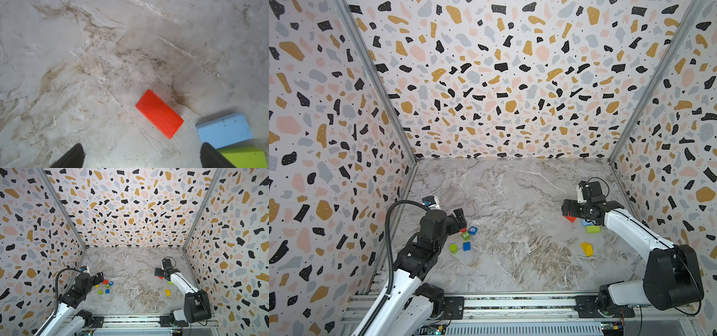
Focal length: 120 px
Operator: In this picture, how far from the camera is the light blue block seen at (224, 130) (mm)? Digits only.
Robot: 152
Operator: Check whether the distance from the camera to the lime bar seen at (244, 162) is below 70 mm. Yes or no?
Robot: no
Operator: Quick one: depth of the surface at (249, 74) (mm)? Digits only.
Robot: 161
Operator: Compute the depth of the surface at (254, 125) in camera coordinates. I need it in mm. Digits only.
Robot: 157
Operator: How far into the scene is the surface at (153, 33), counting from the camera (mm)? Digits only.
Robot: 197
